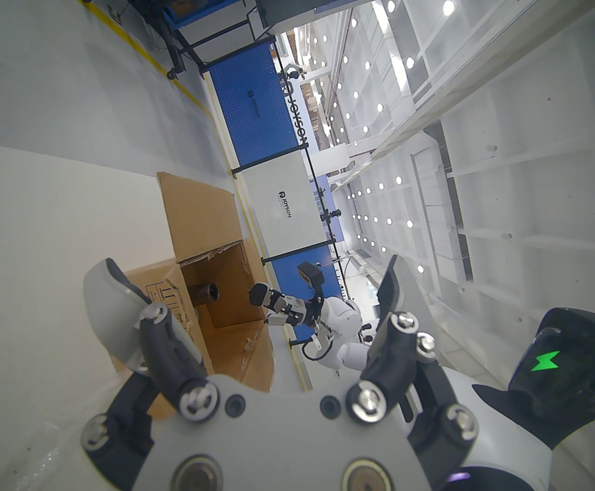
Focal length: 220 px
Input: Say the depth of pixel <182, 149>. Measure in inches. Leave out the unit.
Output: 79.6
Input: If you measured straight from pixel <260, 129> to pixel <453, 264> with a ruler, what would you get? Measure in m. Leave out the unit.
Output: 5.154
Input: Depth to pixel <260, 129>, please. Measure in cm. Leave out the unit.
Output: 307.9
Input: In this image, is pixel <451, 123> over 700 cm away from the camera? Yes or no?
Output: No.
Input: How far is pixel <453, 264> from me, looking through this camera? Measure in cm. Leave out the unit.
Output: 506.2
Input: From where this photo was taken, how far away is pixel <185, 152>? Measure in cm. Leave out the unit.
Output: 205.9
